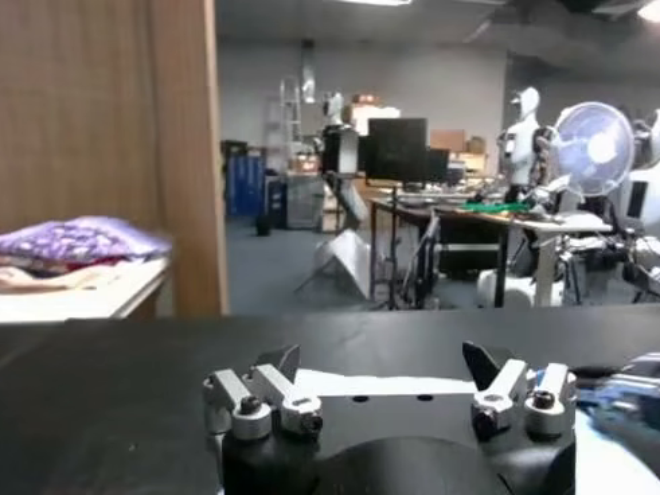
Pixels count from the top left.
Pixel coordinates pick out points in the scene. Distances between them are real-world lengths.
distance from the point at (x=311, y=27) to the point at (x=229, y=19)?

about 142cm

For this photo, is the point at (x=354, y=260) or the point at (x=489, y=102) closer to the camera?

the point at (x=354, y=260)

How much larger is the depth of the point at (x=411, y=303) than that of the point at (x=623, y=428)?

about 231cm

Tell me how far into the scene the point at (x=61, y=199) sits, measured from the camera.

about 129cm

Checking: how far is the point at (x=229, y=19) from my camera right now?

about 764cm

Depth estimate for the point at (x=311, y=27), please.

about 743cm

